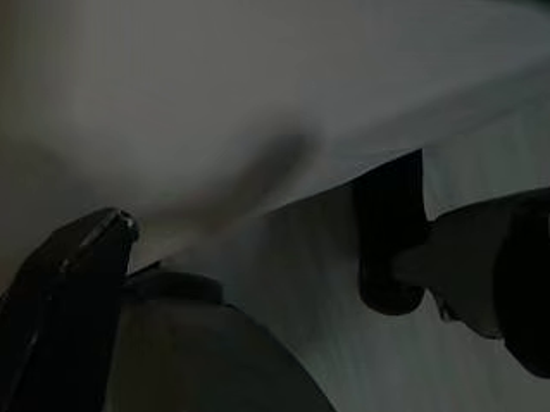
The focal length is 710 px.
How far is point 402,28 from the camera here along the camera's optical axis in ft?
0.683

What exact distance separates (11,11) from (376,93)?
10.7cm

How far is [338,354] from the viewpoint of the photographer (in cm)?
69.8

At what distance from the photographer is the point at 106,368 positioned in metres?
0.100

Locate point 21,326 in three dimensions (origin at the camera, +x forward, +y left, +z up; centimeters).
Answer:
(7.8, 2.7, -1.3)

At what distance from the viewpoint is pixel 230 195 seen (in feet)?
0.706

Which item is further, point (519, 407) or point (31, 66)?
point (519, 407)

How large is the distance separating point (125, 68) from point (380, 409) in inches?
23.33

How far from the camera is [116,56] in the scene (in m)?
0.189

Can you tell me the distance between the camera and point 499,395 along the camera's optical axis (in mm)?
748

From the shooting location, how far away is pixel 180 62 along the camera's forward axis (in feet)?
0.638

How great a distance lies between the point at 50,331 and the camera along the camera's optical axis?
0.079m

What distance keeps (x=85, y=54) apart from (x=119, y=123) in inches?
0.81

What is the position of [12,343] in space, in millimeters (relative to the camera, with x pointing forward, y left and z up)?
(76, 28, -15)

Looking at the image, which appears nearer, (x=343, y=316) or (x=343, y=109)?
(x=343, y=109)

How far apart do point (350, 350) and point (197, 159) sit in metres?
0.530

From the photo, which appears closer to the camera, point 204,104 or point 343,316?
point 204,104

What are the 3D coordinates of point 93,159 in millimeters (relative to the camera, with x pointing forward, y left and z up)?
(194, 50, 13)

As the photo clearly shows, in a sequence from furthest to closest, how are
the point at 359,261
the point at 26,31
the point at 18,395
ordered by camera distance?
the point at 359,261
the point at 26,31
the point at 18,395

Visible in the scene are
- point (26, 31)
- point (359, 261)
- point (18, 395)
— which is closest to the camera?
point (18, 395)

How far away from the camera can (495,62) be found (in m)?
0.222

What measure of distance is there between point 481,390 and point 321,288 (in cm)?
21.5

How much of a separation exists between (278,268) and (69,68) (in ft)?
1.649
